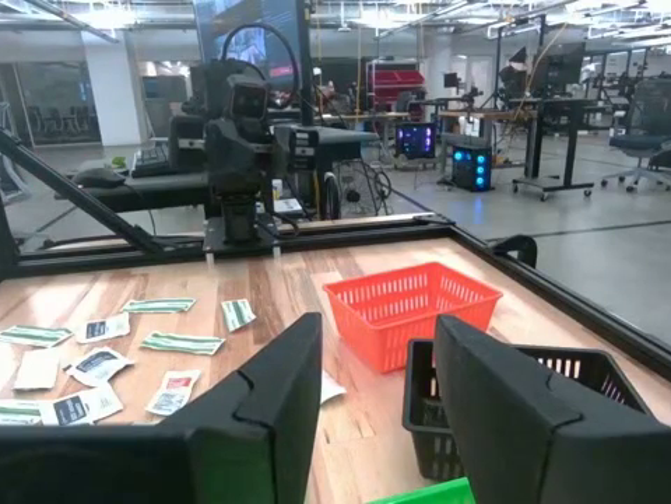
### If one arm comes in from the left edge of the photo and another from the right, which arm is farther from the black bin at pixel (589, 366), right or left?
left

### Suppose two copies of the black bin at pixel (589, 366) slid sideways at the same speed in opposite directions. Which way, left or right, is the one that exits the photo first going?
right

